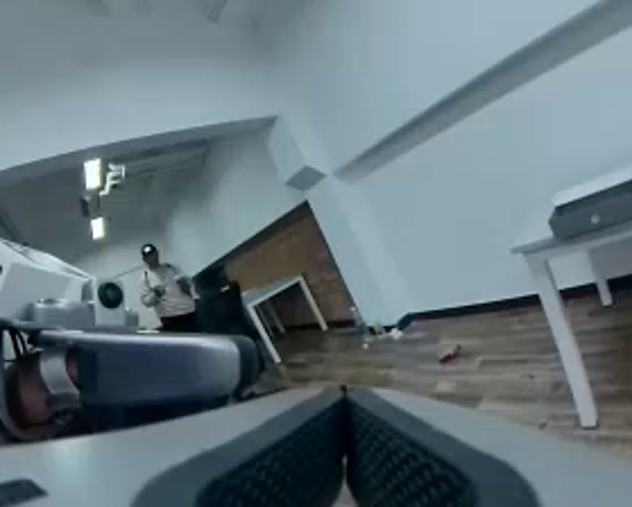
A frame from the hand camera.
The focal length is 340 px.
Q1. Please give distance of the spot at pixel 96,105 from the spot at pixel 494,19.
1. 2.4 metres
2. 5.2 metres
3. 1.1 metres
A1. 1. 2.4 metres

Q2. What's the camera depth reading for the box seen at 596,204?
1. 1.9 metres
2. 0.7 metres
3. 3.3 metres
4. 1.1 metres
A2. 2. 0.7 metres

Q3. I'd like to know which is nearer the camera: the spot at pixel 359,336 or the spot at pixel 494,19.
1. the spot at pixel 359,336
2. the spot at pixel 494,19
A3. 2. the spot at pixel 494,19

Q4. What's the z-distance of the spot at pixel 429,218 from the camera?
1. 4.5 metres
2. 2.4 metres
A4. 2. 2.4 metres

Q5. Which lies at a shorter distance from the camera: the spot at pixel 96,105 or the spot at pixel 522,55?
1. the spot at pixel 96,105
2. the spot at pixel 522,55
A5. 2. the spot at pixel 522,55

Q6. Out of the spot at pixel 438,356 and the spot at pixel 381,306, which one is the farther away?
1. the spot at pixel 438,356
2. the spot at pixel 381,306
A6. 2. the spot at pixel 381,306

